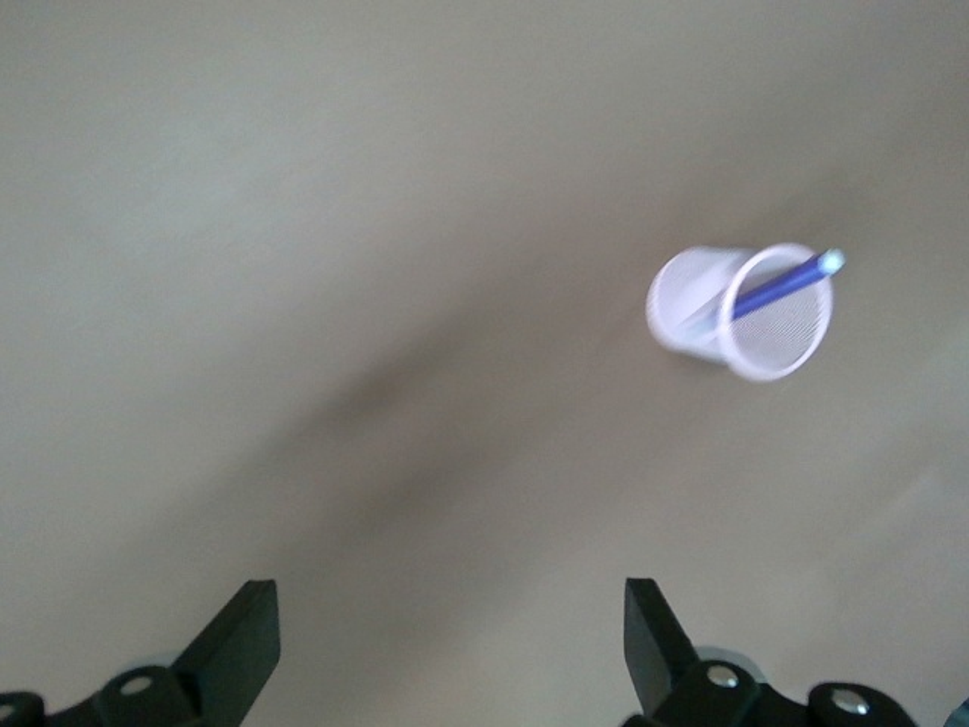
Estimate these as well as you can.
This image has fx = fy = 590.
Depth to the pen near (780, 285), please. (in cm) Round it. Write numbers in words. forty centimetres
Is the holder near (700, 308) less than 10 centimetres away from the gripper tips or not? no
In which direction and by how much should the end effector translate sideways to align with the pen near (780, 285)? (in cm) Round it. Write numbers in words. twenty-one centimetres to the right
